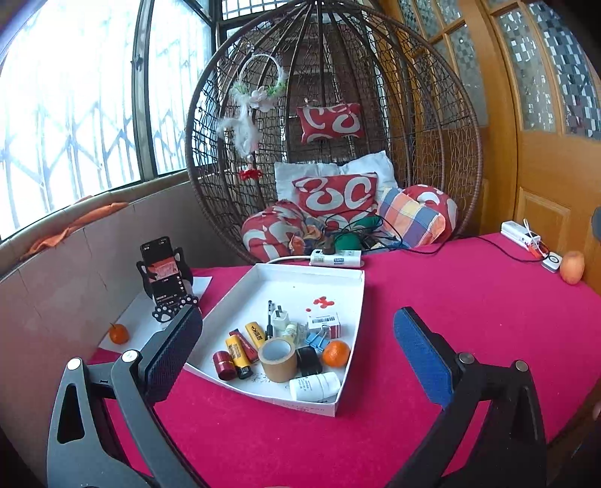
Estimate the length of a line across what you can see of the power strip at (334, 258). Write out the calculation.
True span: about 12.6 cm
Edges: (309, 258), (361, 259)
Span in pixels = sqrt((361 - 309)^2 + (259 - 258)^2) = 52 px
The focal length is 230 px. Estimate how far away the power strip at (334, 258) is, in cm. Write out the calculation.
Distance = focal length * true span / span in pixels = 230 * 12.6 / 52 = 55.7 cm
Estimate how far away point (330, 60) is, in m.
0.829
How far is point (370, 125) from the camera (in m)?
1.020
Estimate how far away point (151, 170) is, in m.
0.712
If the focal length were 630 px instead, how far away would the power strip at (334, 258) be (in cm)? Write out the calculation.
Distance = focal length * true span / span in pixels = 630 * 12.6 / 52 = 152.7 cm
